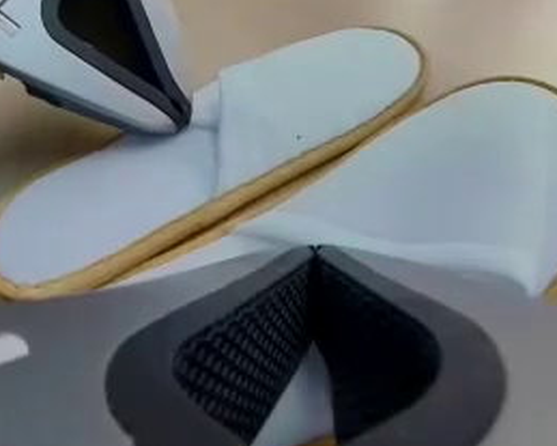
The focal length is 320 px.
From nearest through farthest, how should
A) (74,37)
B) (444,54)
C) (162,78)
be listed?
(74,37)
(162,78)
(444,54)

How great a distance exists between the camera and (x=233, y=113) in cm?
15.8

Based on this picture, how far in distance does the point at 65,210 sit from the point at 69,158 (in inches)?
1.50

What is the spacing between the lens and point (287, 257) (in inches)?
4.33

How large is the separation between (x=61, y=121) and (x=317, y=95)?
0.165 metres

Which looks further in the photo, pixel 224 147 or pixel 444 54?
pixel 444 54

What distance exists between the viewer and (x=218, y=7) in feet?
0.898

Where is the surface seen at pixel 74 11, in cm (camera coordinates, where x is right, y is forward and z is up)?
(-10.8, 12.6, 9.4)

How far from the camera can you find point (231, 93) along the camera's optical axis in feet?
0.543

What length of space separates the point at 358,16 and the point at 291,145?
186 millimetres

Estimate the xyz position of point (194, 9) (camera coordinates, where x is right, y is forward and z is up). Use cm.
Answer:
(-9.4, 27.8, 20.8)

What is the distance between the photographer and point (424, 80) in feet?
0.510

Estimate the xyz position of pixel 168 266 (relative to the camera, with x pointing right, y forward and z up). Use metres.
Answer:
(-0.041, 0.128, -0.017)

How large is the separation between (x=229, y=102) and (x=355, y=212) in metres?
0.088

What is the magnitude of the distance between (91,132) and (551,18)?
0.432 m

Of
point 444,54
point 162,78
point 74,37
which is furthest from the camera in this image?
point 444,54

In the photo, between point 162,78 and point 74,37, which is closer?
point 74,37

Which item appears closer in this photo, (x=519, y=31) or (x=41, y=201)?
(x=41, y=201)

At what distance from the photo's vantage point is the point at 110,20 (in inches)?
5.38

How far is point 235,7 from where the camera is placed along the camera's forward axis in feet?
0.892

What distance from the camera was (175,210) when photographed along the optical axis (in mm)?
139

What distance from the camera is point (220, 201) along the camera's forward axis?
0.136 metres

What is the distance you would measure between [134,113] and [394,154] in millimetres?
120
